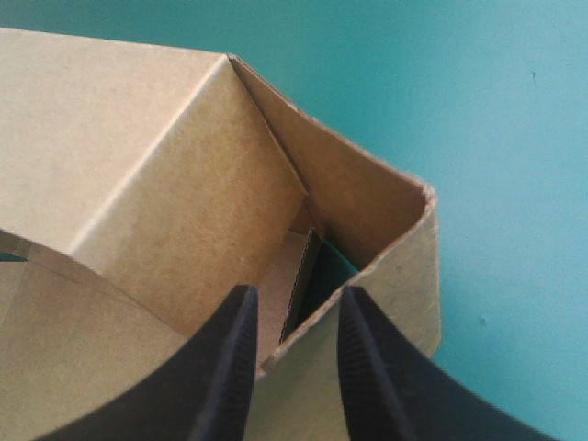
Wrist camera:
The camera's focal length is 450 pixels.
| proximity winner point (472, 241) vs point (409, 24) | Point (472, 241). |
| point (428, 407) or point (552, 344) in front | Point (428, 407). |
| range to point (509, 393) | 26.6 cm. |
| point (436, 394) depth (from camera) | 7.3 cm. |
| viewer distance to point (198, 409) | 6.6 cm. |
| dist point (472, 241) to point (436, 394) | 24.2 cm. |
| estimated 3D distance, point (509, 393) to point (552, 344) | 3.8 cm. |
